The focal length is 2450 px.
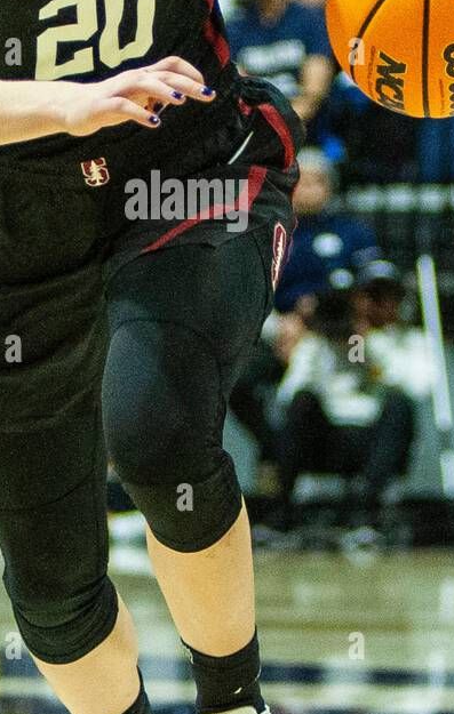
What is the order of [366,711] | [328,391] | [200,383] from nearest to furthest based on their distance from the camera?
[200,383] < [366,711] < [328,391]

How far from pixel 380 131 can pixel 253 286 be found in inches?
312

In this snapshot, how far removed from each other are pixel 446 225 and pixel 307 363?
1.33 metres

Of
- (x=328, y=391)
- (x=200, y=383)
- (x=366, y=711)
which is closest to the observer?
(x=200, y=383)

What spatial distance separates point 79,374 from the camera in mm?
4017

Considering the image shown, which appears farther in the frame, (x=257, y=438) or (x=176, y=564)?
(x=257, y=438)

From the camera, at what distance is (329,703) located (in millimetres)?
6762

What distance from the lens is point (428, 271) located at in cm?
1166

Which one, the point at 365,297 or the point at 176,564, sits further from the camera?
the point at 365,297

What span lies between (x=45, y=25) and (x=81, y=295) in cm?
45

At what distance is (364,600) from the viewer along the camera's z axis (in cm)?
920

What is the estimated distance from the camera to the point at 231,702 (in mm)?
4181

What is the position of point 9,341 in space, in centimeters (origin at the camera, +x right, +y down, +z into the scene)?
(-35, -3, 399)

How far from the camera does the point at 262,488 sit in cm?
1139

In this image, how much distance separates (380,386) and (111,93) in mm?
7741

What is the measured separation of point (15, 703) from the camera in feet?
22.2

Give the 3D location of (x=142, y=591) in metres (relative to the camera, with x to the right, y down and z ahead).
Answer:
(-0.33, 0.91, 9.53)

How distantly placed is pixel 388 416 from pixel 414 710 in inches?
171

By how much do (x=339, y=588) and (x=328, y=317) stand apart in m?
1.86

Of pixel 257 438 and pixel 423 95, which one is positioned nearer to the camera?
pixel 423 95

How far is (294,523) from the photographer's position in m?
11.0

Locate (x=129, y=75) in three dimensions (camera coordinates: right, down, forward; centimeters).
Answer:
(-13, -38, 333)

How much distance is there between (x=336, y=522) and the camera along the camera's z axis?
1111 cm
